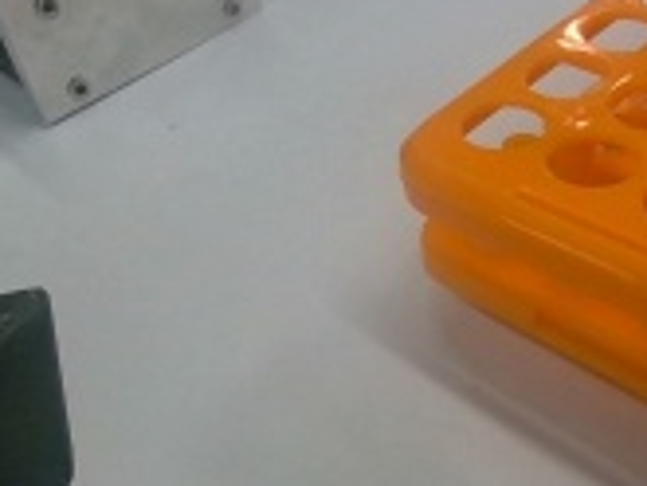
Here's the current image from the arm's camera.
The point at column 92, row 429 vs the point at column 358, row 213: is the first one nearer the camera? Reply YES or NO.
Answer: YES.
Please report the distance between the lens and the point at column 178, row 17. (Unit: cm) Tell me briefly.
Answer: 33.3 cm from the camera.
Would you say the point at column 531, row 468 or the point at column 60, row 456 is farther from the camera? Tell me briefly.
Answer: I'd go with the point at column 531, row 468.
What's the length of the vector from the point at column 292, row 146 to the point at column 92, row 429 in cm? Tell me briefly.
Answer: Roughly 11.6 cm.
